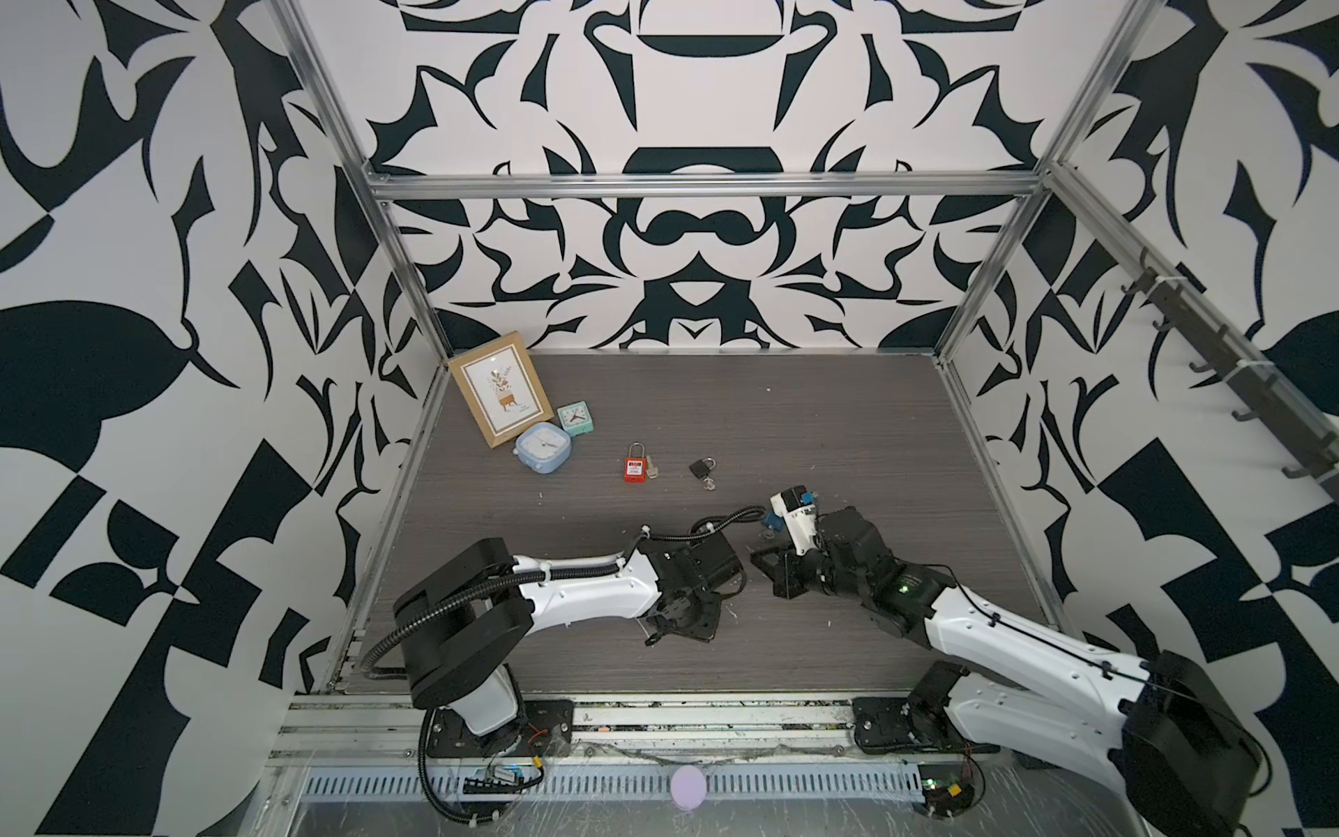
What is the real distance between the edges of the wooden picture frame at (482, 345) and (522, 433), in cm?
19.1
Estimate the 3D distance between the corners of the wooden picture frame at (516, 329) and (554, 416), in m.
0.190
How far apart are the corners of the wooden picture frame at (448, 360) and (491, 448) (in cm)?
19.0
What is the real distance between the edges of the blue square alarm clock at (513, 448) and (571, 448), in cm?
11.0
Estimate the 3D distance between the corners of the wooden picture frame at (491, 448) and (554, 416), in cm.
13.8
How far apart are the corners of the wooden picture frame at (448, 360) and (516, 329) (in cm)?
13.9
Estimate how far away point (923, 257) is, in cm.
110.1
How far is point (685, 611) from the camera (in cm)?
69.6
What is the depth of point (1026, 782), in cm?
71.6
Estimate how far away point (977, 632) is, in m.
0.540
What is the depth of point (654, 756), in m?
0.740
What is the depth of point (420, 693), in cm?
43.6
